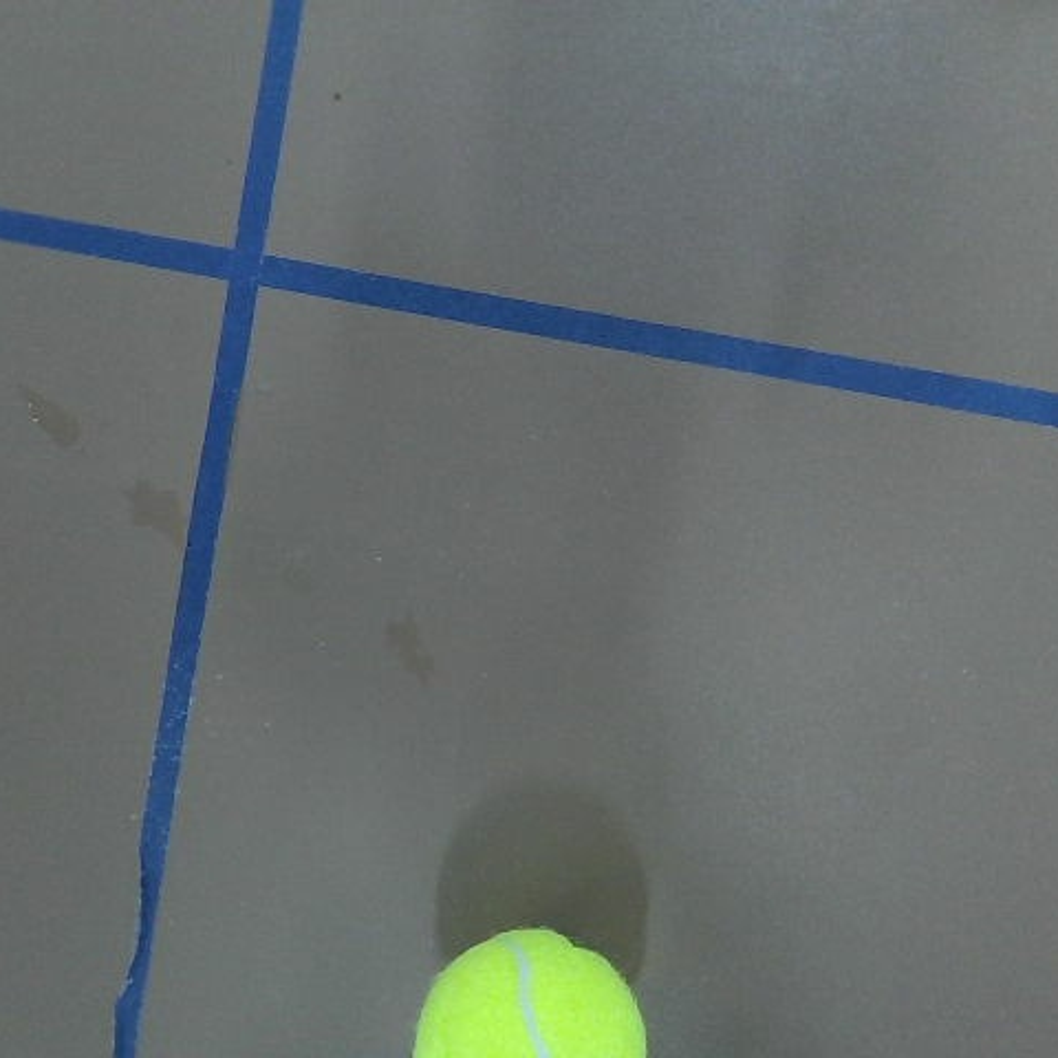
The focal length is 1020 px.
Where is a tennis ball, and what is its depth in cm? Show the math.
Position in the image: (530, 997)
Edges: (428, 992), (633, 992)
Size in the image = 633 − 428 = 205 px
Physical size ≈ 6.2 cm
Distance from the camera = focal length × physical size ÷ size in the image = 1020 × 6.2 ÷ 205 = 30.8 cm
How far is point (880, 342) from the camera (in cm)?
31.3
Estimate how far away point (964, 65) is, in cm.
30.3
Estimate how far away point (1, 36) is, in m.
0.333
